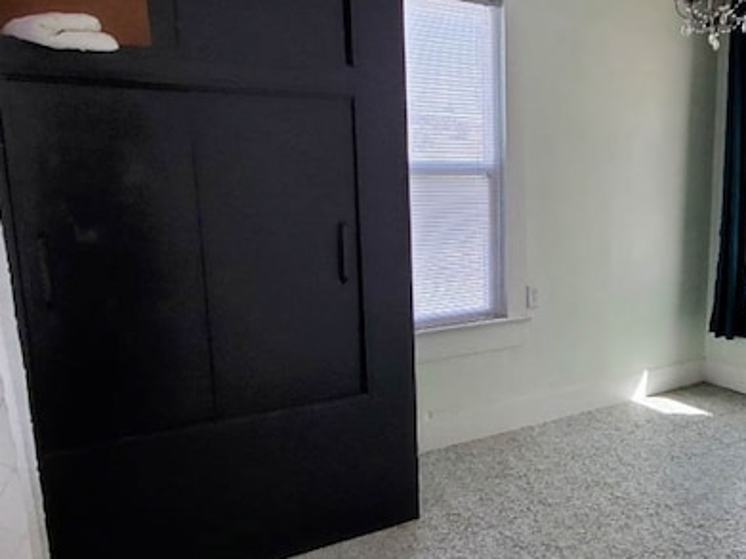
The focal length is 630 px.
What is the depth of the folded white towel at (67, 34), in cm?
170.1
